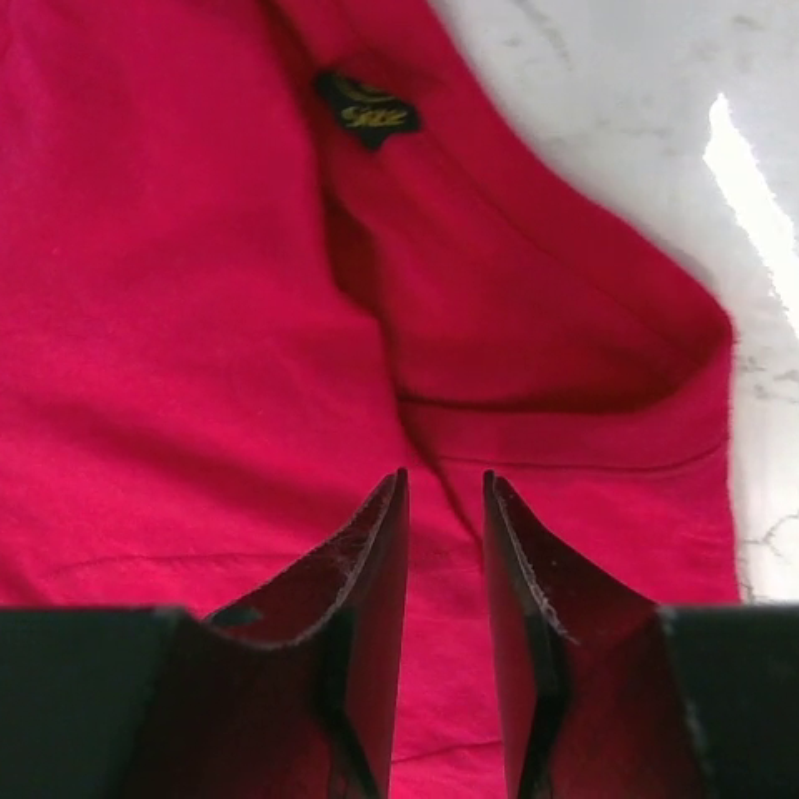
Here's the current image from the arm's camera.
Can the camera see the cloth right now? True or false?
Answer:
true
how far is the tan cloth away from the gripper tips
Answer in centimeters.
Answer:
not visible
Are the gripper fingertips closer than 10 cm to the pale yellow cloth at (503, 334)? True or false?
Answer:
not found
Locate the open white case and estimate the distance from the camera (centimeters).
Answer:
not in view
Where in the image can you see the black neck label?
Answer:
(368, 114)
